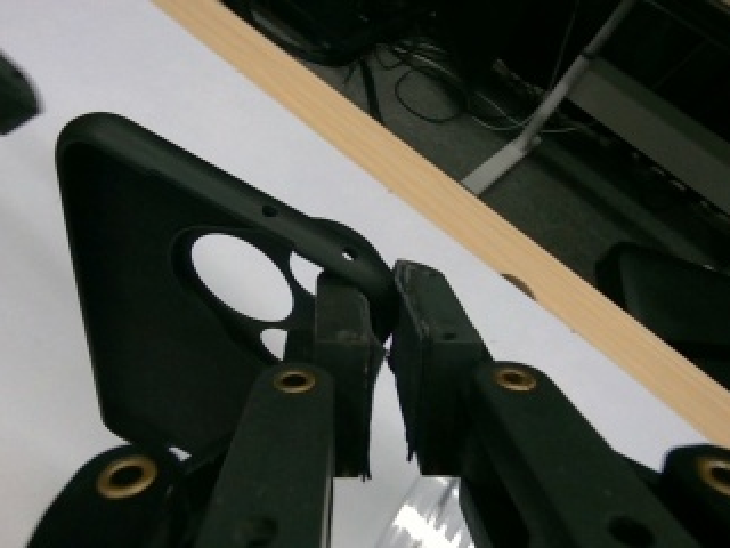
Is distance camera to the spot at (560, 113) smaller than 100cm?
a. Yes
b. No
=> b. No
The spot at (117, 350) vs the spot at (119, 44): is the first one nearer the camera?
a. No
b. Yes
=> b. Yes
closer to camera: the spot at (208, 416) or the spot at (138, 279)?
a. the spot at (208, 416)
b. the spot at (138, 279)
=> b. the spot at (138, 279)
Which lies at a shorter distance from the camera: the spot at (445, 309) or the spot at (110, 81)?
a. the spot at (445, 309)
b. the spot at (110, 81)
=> a. the spot at (445, 309)
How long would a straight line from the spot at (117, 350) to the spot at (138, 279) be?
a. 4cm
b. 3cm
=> a. 4cm
